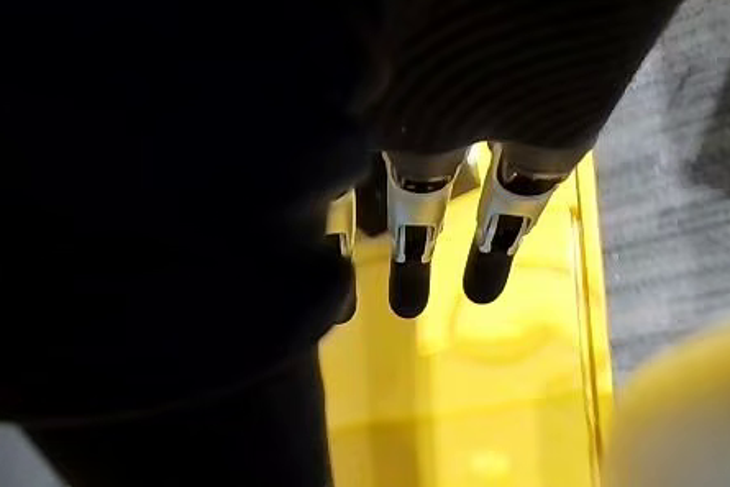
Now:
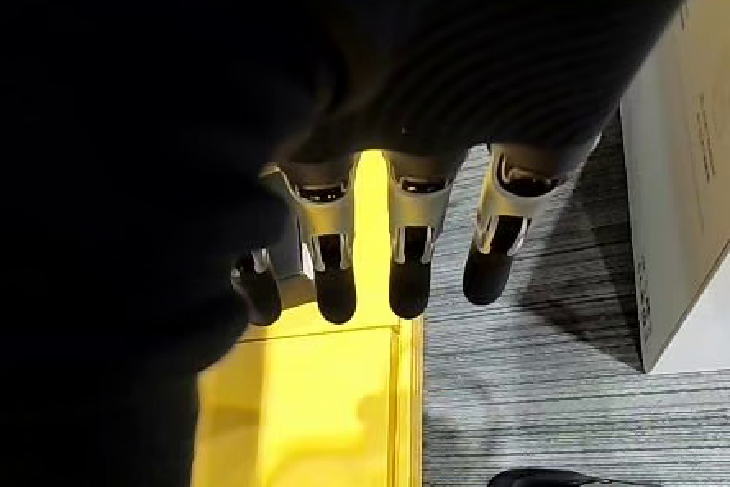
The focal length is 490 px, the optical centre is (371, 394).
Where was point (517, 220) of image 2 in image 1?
on the gripper
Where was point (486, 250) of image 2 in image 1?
on the gripper
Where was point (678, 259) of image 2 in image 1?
out of view
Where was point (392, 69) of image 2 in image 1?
on the gripper
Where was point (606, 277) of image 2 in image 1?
out of view
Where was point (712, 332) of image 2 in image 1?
out of view
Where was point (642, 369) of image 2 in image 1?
out of view
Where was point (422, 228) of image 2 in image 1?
on the gripper
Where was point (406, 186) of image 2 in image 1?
on the gripper
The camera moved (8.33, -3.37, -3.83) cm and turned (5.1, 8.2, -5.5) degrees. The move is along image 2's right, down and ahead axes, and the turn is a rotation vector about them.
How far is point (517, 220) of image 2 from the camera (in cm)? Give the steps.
In image 1: it moves with the camera, so can't triangulate
Depth ≈ 13.2 cm
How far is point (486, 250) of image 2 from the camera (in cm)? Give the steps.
In image 1: it moves with the camera, so can't triangulate
Depth ≈ 14.9 cm
